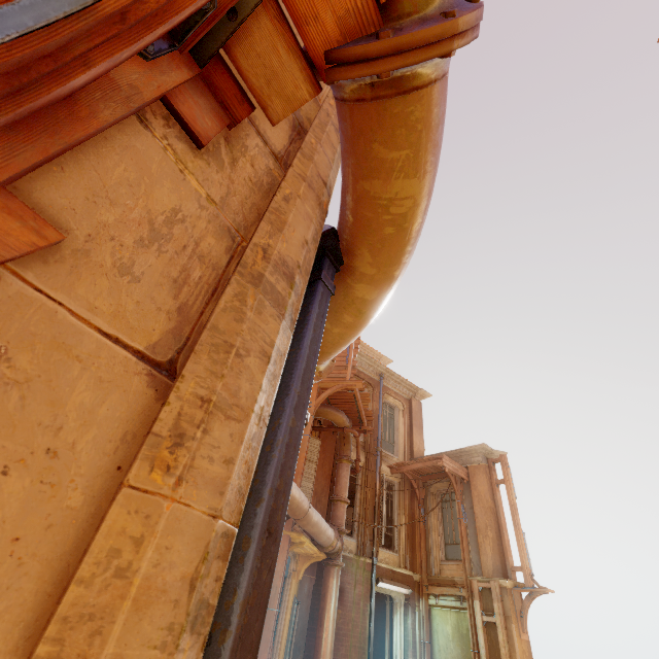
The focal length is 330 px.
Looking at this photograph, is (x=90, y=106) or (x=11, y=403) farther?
(x=90, y=106)

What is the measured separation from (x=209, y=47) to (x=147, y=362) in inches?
48.5

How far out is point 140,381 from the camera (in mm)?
857

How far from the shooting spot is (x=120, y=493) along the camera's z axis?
683 millimetres

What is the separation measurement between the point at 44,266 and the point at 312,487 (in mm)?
11809

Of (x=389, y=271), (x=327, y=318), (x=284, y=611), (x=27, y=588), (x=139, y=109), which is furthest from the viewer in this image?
(x=284, y=611)

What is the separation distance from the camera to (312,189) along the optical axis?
6.06 feet

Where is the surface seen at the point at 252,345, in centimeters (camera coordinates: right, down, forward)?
(-26, 5, 110)

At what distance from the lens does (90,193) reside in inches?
34.4

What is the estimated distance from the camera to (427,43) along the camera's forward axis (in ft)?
3.80

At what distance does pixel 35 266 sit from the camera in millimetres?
728

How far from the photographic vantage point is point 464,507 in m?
13.3

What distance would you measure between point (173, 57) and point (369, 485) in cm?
1449

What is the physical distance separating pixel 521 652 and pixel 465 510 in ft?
13.7

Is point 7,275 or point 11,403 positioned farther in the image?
point 7,275

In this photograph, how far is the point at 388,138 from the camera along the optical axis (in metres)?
1.46

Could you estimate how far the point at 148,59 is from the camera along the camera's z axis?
1.08 m

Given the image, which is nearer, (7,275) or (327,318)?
(7,275)

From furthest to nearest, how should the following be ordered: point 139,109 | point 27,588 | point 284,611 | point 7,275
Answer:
point 284,611 → point 139,109 → point 7,275 → point 27,588

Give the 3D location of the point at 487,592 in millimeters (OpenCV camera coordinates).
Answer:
(5280, 8789, 11008)

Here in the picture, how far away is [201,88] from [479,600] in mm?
14785

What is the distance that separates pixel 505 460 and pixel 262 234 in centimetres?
1481

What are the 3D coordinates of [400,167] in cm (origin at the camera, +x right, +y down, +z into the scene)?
(33, -76, 155)
